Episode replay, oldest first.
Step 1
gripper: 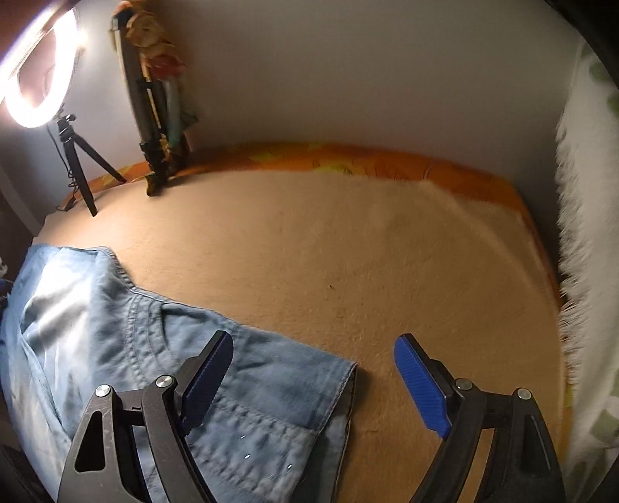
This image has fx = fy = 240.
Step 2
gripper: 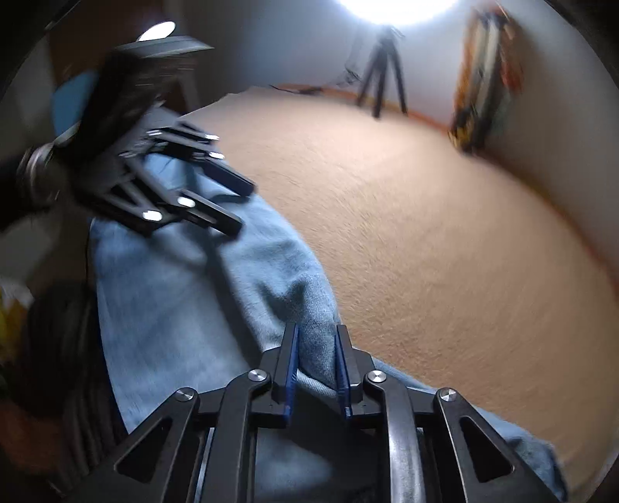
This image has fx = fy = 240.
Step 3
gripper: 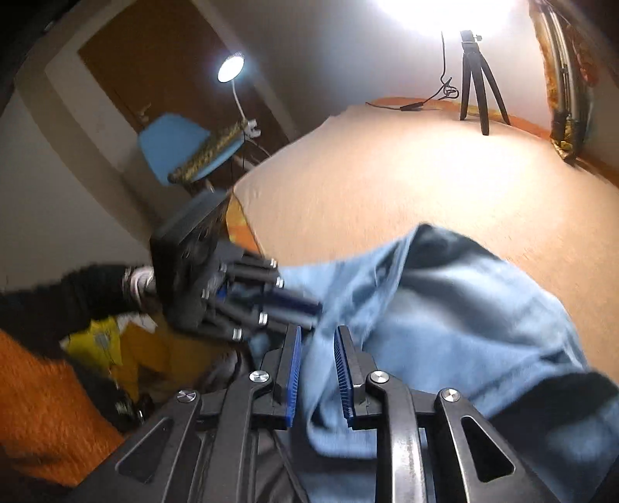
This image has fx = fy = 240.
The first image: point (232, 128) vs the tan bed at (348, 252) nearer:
tan bed at (348, 252)
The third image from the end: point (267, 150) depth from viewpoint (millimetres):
300
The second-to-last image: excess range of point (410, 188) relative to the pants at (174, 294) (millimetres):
84
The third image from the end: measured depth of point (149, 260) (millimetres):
210
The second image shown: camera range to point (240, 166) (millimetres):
290
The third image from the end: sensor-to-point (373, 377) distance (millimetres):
139
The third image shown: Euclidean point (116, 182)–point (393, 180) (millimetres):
1855
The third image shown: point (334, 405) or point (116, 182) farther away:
point (116, 182)
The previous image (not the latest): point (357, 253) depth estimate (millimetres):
199
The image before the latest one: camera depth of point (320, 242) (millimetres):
207
